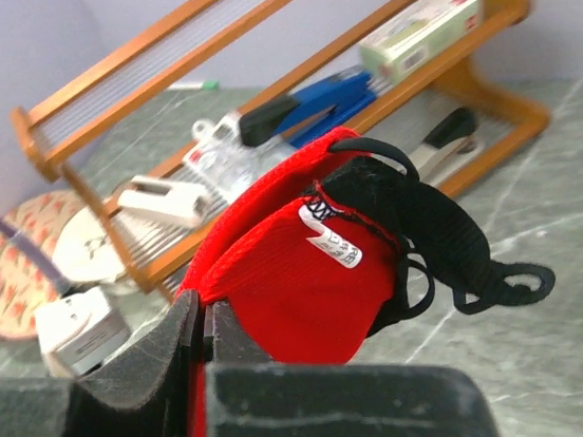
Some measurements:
> Give an estimate of the distance between the stapler at (167, 202) and the bag at (309, 249).
32.5 cm
> What would you say the width of the stapler at (167, 202) is?
4.3 cm
> How far off is the stapler at (167, 202) from whoever took this picture?
45.9 cm
